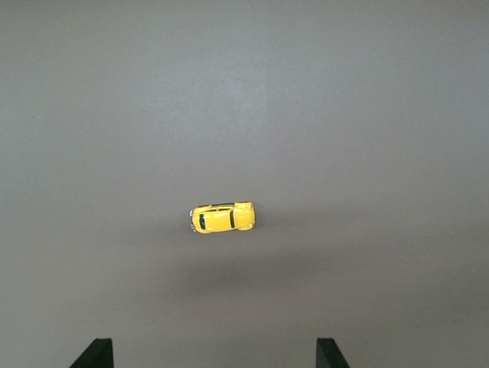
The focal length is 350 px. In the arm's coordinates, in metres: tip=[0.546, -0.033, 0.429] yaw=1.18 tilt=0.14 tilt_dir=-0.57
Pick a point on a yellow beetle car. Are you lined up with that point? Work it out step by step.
Yellow beetle car: at (220, 217)
Where the gripper would land: (238, 191)
Offset right in the picture: about -0.030 m
Offset up in the picture: about -0.038 m
Picture right, in the arm's axes = (cos(yaw), sin(yaw)) = (cos(1.18), sin(1.18)) = (0.381, 0.925)
Picture up, in the arm's axes = (-sin(yaw), cos(yaw)) = (-0.925, 0.381)
Move = offset right * picture right + offset up * picture up = -0.030 * (0.381, 0.925) + (-0.038) * (-0.925, 0.381) = (0.024, -0.042) m
New position = tip + move = (0.546, -0.033) + (0.024, -0.042) = (0.570, -0.075) m
Distance to move = sqrt(0.024^2 + (-0.042)^2) = 0.048 m
Lined up (within 0.02 m)? 0.048 >= 0.02, so no
